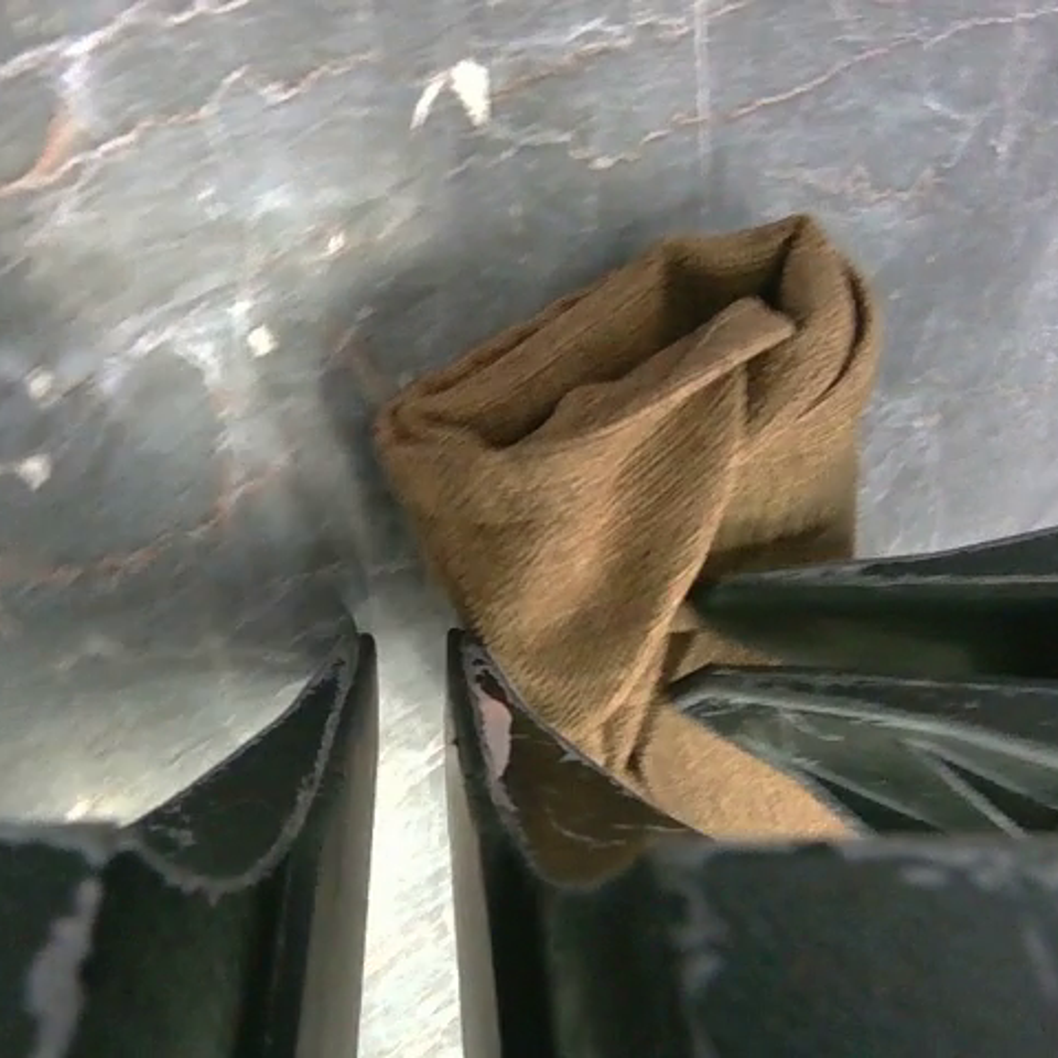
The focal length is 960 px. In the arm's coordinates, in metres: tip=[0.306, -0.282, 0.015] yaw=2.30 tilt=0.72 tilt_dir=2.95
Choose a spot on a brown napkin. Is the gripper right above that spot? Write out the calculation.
Brown napkin: pixel (620, 457)
Going straight down, the gripper lands at: (384, 634)
Offset right in the picture: about 0.022 m
Offset up in the picture: about 0.034 m
Picture right, in the arm's axes = (cos(yaw), sin(yaw)) = (cos(2.30), sin(2.30)) = (-0.666, 0.746)
Picture up, in the arm's axes = (-sin(yaw), cos(yaw)) = (-0.746, -0.666)
Move = offset right * picture right + offset up * picture up = 0.022 * (-0.666, 0.746) + 0.034 * (-0.746, -0.666) = (-0.040, -0.006) m
Goal = tip + move = (0.306, -0.282) + (-0.040, -0.006) = (0.266, -0.288) m
Length of the move = sqrt((-0.040)^2 + (-0.006)^2) = 0.040 m
Lined up (within 0.02 m)? 0.040 >= 0.02, so no
